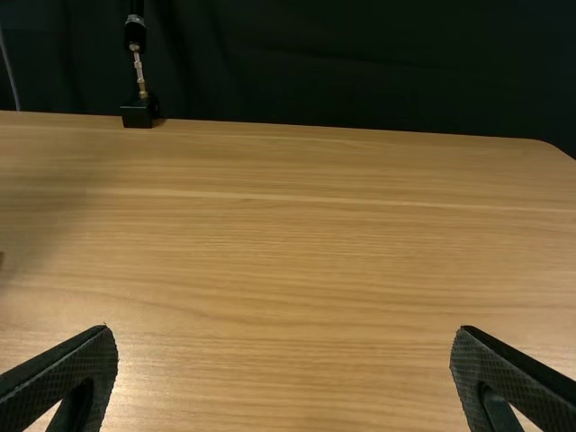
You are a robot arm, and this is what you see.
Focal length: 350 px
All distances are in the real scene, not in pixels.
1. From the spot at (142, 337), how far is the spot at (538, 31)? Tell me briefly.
Roughly 74.7 centimeters in a straight line.
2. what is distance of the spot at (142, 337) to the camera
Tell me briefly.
25.7 centimeters from the camera.
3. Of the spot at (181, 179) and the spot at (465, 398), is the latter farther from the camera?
No
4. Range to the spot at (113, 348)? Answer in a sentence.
The spot at (113, 348) sits about 9.5 centimeters away.
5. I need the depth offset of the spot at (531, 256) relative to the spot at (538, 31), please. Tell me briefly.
Roughly -23.1 centimeters.
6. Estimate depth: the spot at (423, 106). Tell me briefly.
Looks like 66.8 centimeters.
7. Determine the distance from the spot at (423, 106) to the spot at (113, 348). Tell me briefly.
About 70.1 centimeters.
